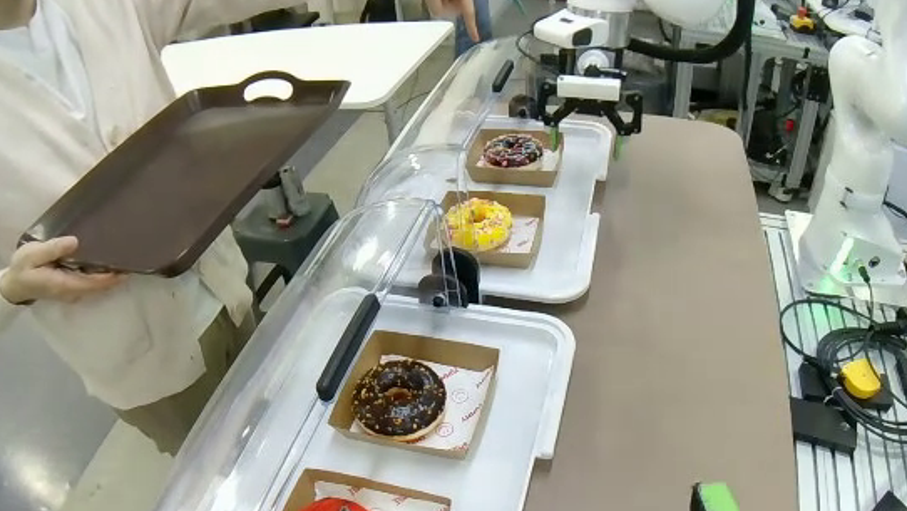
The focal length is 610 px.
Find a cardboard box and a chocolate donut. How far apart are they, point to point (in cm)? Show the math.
Cardboard box: at (459, 350), depth: about 63.6 cm
Chocolate donut: at (399, 399), depth: about 58.7 cm
Difference across the image: about 7.4 cm
Depth difference = 63.6 - 58.7 = 4.9 cm
Distance = sqrt(difference across the image^2 + depth difference^2) = sqrt(7.4^2 + 4.9^2) = 8.9 cm
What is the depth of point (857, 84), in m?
0.712
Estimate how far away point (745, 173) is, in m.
0.901
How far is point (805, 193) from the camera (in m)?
2.406
